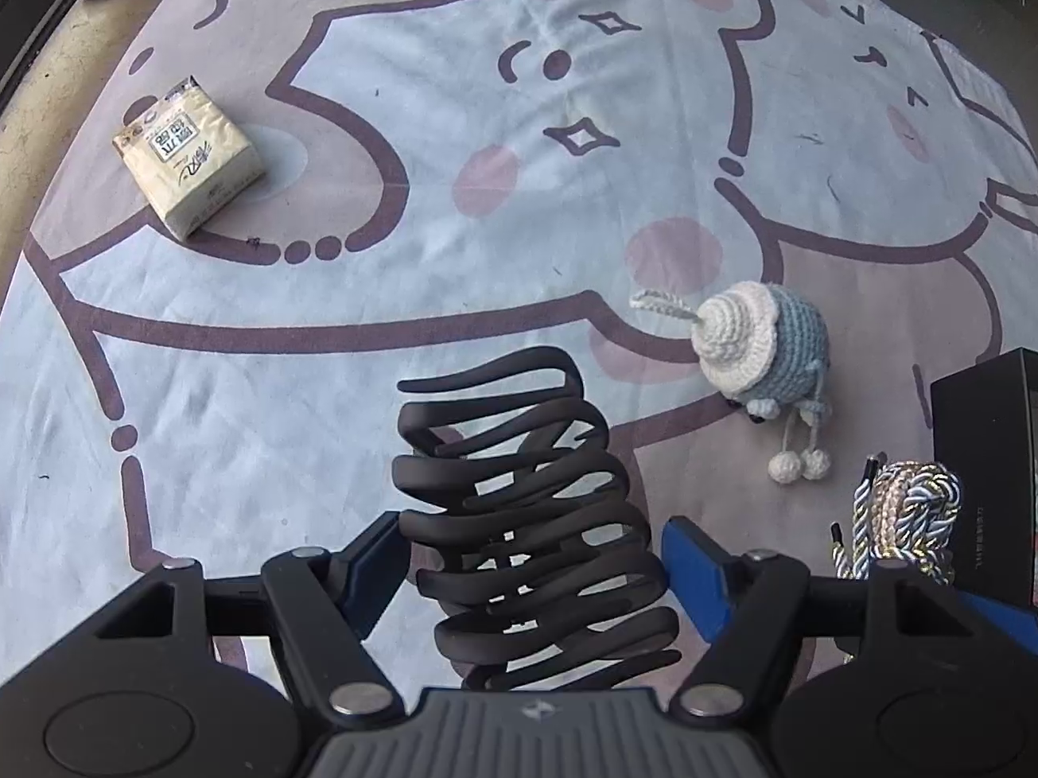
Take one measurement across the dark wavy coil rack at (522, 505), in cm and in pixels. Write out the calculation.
Actual span ~ 4.6 cm
Edges: (440, 553), (626, 499)
Apparent span = sqrt((626 - 440)**2 + (553 - 499)**2) = 194 px
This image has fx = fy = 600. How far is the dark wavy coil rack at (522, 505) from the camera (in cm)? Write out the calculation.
Depth = focal length * actual span / apparent span = 600 * 4.6 / 194 = 14.2 cm
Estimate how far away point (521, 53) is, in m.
0.291
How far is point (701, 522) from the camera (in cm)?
23.9
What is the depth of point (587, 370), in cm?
24.8
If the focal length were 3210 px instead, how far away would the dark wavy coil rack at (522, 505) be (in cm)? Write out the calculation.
Depth = focal length * actual span / apparent span = 3210 * 4.6 / 194 = 76.1 cm
